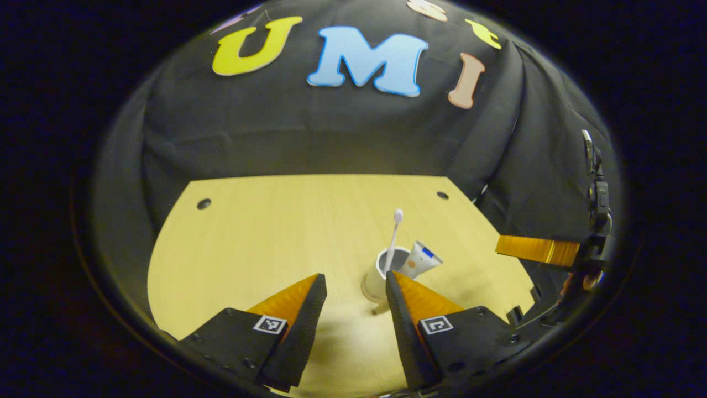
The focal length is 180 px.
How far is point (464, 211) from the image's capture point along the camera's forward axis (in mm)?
612

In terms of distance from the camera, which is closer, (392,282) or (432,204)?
(392,282)

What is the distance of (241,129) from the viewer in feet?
1.721

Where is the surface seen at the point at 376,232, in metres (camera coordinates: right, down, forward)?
(0.063, 0.106, 0.479)

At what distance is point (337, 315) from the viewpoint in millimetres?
276

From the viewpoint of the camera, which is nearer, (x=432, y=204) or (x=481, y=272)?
(x=481, y=272)

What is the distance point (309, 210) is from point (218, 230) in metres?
0.290

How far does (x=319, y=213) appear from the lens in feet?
1.677

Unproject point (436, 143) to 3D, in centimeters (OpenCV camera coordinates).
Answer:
(38.3, -29.1, 70.5)

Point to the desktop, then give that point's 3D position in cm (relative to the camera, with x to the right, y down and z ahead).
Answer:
(265, 232), at (-23.6, 10.1, 41.8)

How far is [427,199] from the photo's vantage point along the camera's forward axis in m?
0.643

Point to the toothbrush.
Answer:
(393, 237)

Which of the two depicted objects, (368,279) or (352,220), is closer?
(368,279)

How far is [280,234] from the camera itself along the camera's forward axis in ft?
1.389

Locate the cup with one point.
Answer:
(380, 274)

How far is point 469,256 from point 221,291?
26.36 inches

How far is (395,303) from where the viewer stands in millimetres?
94

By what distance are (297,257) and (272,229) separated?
4.78 inches

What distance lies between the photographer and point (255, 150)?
1.948 feet

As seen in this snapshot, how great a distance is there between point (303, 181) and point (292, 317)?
61.3 cm
